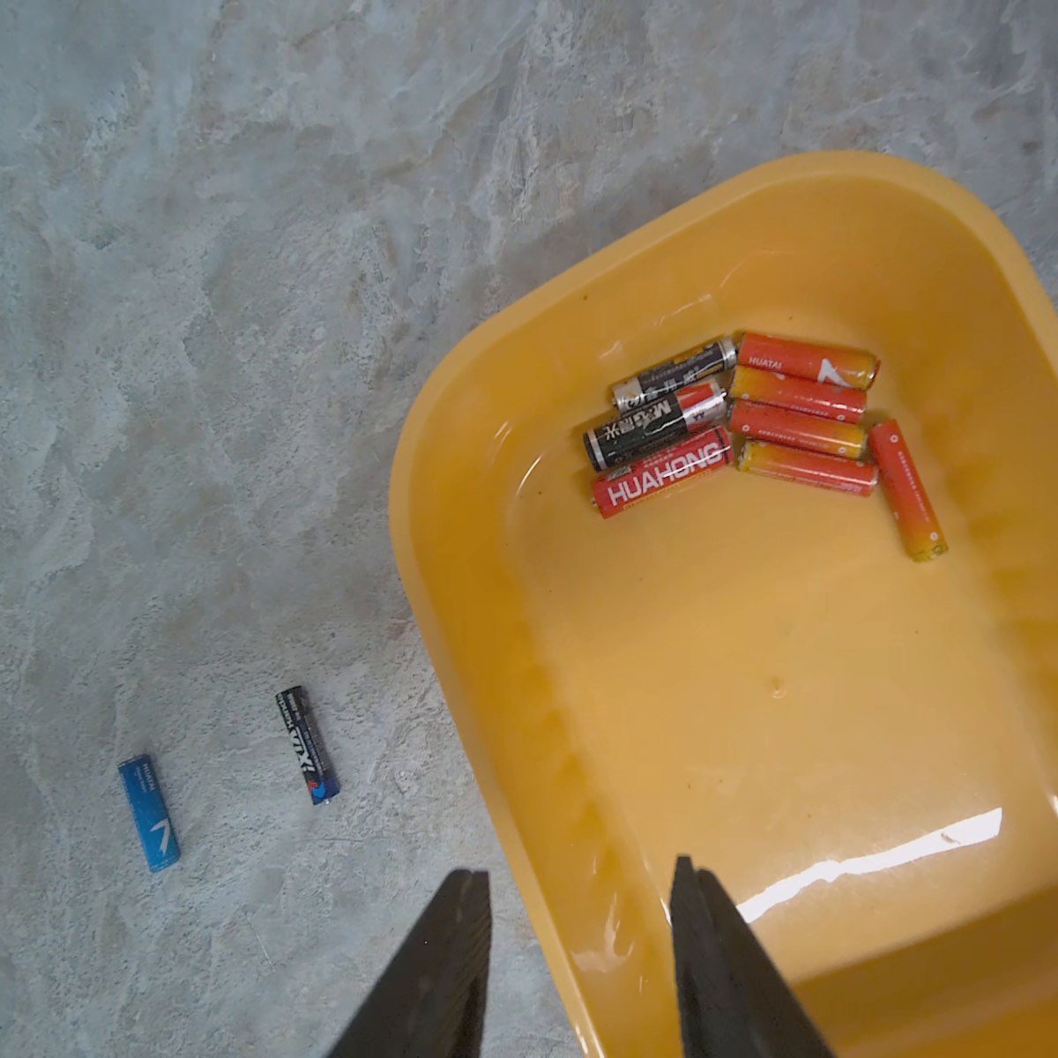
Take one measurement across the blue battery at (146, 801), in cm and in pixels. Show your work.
Actual size ≈ 4.2 cm
Opposite edges: (132, 758), (167, 865)
Size in the image = √((167 - 132)² + (865 - 758)²) = 113 px
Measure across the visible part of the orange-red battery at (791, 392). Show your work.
Actual size ≈ 4.2 cm
Opposite edges: (733, 380), (864, 408)
Size in the image = √((864 - 733)² + (408 - 380)²) = 134 px
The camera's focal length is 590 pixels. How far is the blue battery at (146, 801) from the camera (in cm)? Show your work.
Depth = focal length × actual size / size in the image = 590 × 4.2 / 113 = 21.9 cm
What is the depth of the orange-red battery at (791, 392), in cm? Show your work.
Depth = focal length × actual size / size in the image = 590 × 4.2 / 134 = 18.5 cm
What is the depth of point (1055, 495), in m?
0.152
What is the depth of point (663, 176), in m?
0.208
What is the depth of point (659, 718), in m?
0.203
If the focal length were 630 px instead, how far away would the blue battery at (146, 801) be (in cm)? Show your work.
Depth = focal length × actual size / size in the image = 630 × 4.2 / 113 = 23.4 cm
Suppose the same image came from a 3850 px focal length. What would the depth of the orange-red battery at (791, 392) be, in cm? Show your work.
Depth = focal length × actual size / size in the image = 3850 × 4.2 / 134 = 120.7 cm
